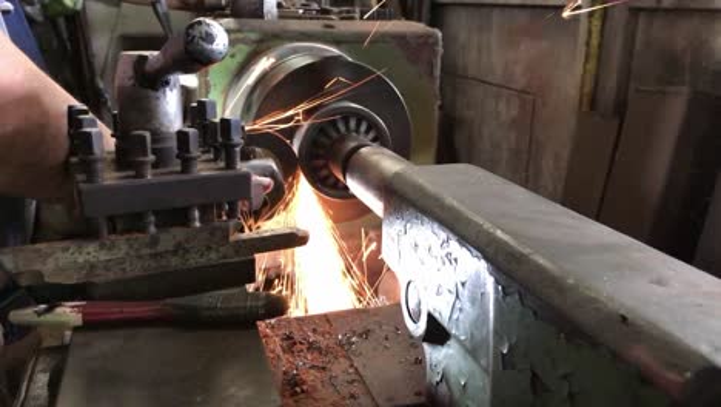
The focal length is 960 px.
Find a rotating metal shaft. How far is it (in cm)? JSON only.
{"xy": [365, 170], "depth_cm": 114.1}
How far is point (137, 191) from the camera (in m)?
0.884
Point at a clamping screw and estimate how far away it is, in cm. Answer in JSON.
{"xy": [91, 165], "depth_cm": 87.5}
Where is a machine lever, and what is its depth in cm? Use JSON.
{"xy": [185, 53], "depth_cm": 84.3}
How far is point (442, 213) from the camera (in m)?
0.917
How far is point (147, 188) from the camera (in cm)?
88.6
